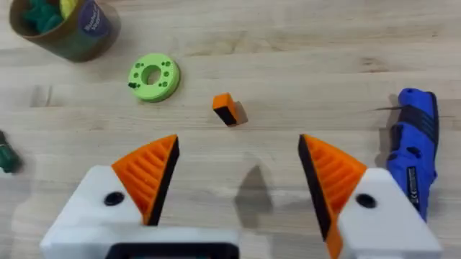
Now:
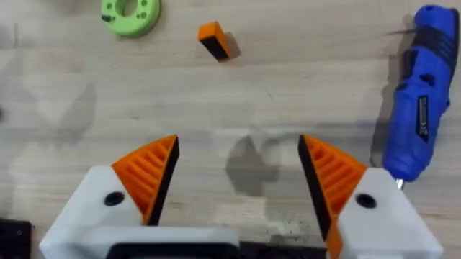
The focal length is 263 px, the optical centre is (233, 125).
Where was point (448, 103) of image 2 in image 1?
[435, 175]
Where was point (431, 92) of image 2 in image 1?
[418, 163]
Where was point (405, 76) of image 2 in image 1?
[394, 148]
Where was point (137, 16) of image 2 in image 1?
[159, 85]
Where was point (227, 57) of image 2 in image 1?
[235, 123]
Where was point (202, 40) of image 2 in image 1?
[215, 109]
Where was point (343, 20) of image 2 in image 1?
[338, 96]
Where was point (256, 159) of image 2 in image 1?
[259, 220]
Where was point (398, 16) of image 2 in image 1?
[385, 95]
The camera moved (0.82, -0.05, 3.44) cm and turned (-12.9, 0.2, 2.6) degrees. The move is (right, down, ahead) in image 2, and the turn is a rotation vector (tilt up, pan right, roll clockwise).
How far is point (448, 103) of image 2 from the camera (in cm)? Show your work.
Same point in image 1: (435, 175)
Lens distortion: small
Corrected for the turn = (435, 175) rotated by (12.9, -0.2, -2.6) degrees = (432, 106)
Shift in x = 432 - 448 = -16 px
Pixels from centre = 432 - 233 = 199 px
Depth = (focal length * move right - pixels from centre * move ahead) / shift = (263 * 0.82 - 199 * 3.44) / (-16) = (215.66 - 684.56) / (-16) = -468.9 / (-16) = 29.3 cm
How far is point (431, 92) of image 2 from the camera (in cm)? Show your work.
Same point in image 1: (418, 163)
Lens distortion: small
Corrected for the turn = (418, 163) rotated by (12.9, -0.2, -2.6) degrees = (416, 95)
Shift in x = 416 - 431 = -15 px
Pixels from centre = 416 - 233 = 183 px
Depth = (focal length * move right - pixels from centre * move ahead) / shift = (263 * 0.82 - 183 * 3.44) / (-15) = (215.66 - 629.52) / (-15) = -413.86 / (-15) = 27.6 cm
